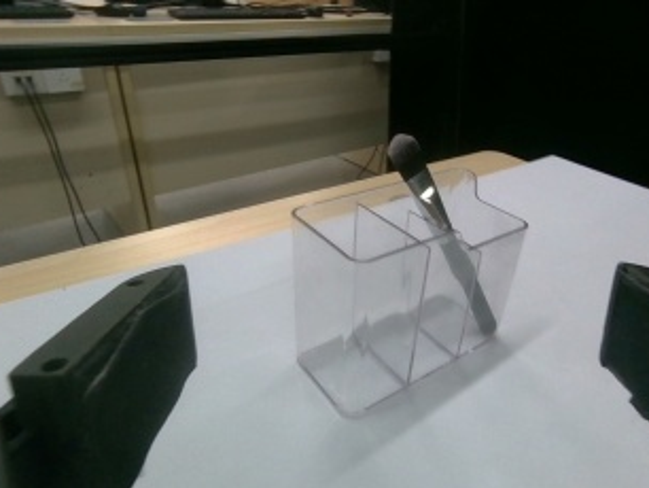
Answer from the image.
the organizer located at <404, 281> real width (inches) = 5.3
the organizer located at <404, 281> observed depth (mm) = 216
